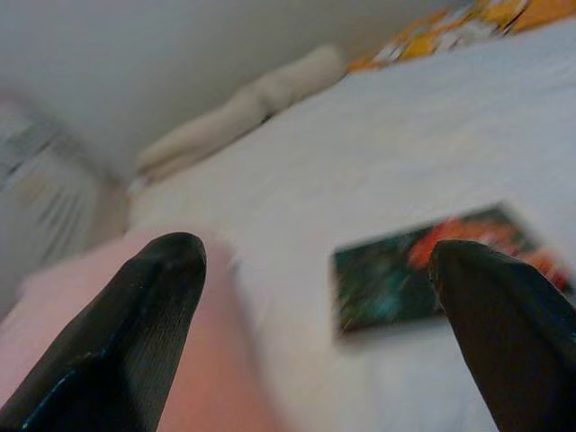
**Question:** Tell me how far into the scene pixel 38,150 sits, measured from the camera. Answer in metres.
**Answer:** 0.919m.

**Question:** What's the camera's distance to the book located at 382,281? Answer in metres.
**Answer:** 0.389m.

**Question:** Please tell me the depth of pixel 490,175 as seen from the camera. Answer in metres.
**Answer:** 0.488m.

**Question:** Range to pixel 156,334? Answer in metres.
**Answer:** 0.071m.

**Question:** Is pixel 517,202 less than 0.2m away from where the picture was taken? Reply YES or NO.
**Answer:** NO.

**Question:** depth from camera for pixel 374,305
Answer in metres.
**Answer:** 0.366m.

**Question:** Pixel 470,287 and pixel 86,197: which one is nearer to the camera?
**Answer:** Pixel 470,287.

